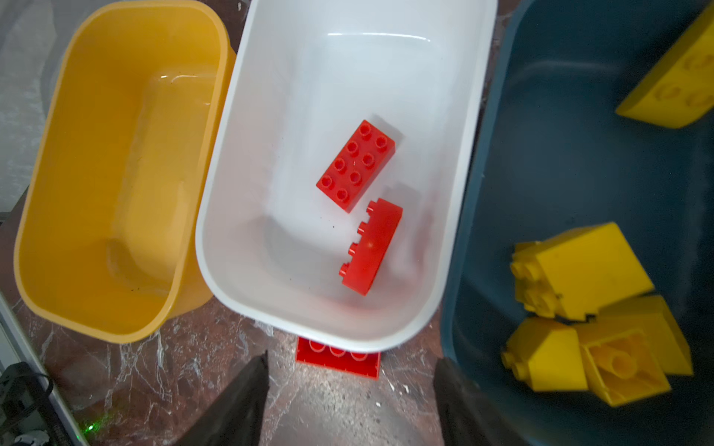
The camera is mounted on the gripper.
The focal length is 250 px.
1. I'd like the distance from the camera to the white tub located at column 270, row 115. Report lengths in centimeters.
Approx. 21.1 cm.
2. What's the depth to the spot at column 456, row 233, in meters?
Approx. 0.138 m.
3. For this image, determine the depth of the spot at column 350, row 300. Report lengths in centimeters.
Approx. 19.7 cm.
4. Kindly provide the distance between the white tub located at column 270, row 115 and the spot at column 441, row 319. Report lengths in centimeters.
Approx. 19.2 cm.
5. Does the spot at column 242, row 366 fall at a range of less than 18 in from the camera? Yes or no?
Yes.
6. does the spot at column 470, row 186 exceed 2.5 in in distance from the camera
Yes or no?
Yes.
